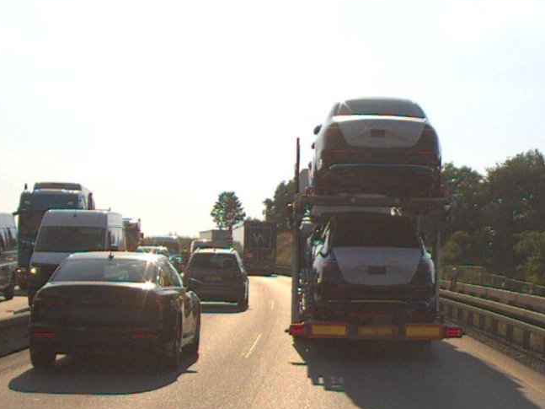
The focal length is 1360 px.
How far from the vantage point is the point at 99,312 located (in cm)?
1619

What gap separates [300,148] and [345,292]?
7432 mm

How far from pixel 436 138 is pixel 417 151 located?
15.1 feet

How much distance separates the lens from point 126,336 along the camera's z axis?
630 inches

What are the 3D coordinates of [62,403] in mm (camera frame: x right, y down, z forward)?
(-2061, 1877, 13600)

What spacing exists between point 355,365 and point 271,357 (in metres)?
1.50

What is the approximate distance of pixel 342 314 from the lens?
2097cm

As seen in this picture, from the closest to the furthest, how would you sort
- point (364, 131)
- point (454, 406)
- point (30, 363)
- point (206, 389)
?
point (454, 406) → point (206, 389) → point (30, 363) → point (364, 131)

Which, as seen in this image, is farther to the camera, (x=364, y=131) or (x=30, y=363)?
(x=364, y=131)

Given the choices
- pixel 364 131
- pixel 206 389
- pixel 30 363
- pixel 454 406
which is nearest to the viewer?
pixel 454 406

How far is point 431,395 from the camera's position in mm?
14862

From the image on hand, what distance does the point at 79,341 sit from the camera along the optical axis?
52.6 ft

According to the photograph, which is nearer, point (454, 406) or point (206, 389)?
point (454, 406)

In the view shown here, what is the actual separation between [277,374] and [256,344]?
5.71 m

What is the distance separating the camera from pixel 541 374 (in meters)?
17.4

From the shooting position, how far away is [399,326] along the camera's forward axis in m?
20.8

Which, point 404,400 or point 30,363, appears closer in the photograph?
point 404,400

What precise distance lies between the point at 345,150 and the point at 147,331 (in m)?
4.63

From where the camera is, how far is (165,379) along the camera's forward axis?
16.4 meters

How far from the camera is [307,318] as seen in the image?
20343mm

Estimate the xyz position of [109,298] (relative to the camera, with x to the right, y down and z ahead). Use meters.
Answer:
(-1.90, 1.05, 16.15)

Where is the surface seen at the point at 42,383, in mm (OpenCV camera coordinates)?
(-2607, 1937, 15698)

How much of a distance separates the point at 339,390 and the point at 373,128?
4.88m
